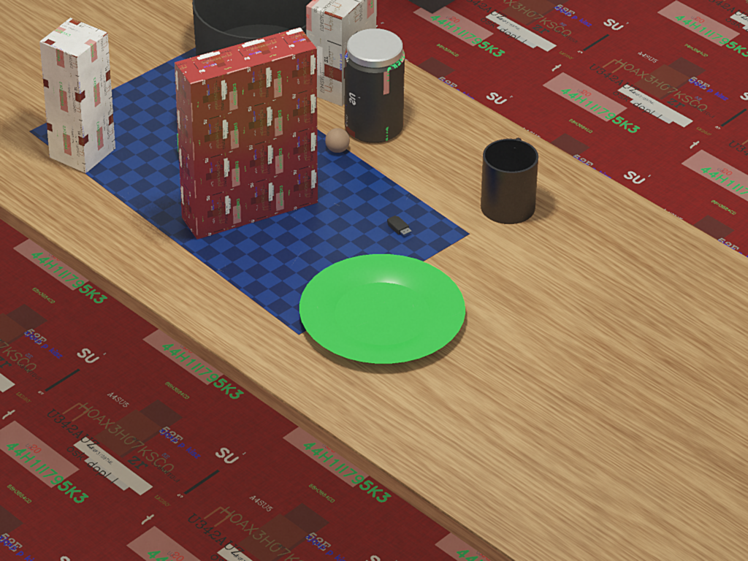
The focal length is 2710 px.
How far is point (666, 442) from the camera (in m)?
3.551
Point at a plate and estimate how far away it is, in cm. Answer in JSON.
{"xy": [382, 308], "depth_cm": 373.9}
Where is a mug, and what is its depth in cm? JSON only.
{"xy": [509, 181], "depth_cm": 383.8}
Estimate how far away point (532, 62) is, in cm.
525.3
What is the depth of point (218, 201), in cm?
382.9
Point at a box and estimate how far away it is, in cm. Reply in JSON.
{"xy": [77, 94], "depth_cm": 387.6}
